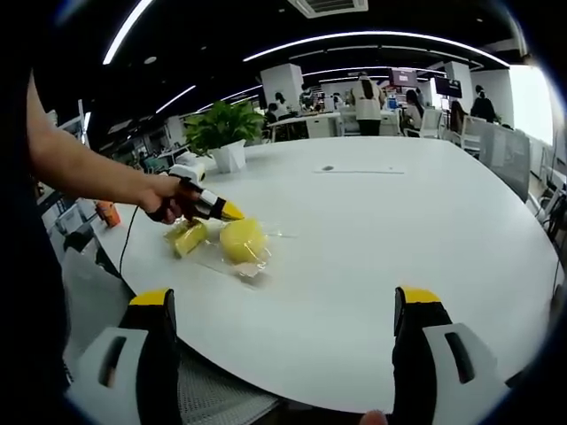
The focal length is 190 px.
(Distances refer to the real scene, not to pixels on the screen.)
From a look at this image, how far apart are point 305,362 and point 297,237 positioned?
22.0 cm

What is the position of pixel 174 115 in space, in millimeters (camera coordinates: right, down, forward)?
(-3865, -3288, 5139)

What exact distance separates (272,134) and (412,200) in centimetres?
356.7

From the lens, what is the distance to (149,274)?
0.309m

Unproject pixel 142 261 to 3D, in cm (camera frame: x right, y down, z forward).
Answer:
(-35.9, 13.3, 35.5)

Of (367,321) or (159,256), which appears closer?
(367,321)

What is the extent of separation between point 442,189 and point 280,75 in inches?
232.92

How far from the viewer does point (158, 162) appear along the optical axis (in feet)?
15.724

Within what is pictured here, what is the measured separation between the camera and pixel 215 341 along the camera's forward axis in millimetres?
182

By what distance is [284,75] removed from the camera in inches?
182.23

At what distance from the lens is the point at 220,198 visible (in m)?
0.356

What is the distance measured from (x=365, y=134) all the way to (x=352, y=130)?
21.61 inches

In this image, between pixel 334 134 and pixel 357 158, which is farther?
pixel 334 134

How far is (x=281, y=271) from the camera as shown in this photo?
27.6 centimetres

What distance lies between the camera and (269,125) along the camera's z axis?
3.390 metres

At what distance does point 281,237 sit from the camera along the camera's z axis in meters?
0.347

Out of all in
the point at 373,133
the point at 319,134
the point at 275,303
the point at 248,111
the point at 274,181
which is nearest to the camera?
the point at 275,303

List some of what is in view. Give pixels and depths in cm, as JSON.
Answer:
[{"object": "white round table", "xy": [390, 230], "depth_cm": 29.6}, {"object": "round yellow silicone block", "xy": [243, 240], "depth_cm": 29.8}]
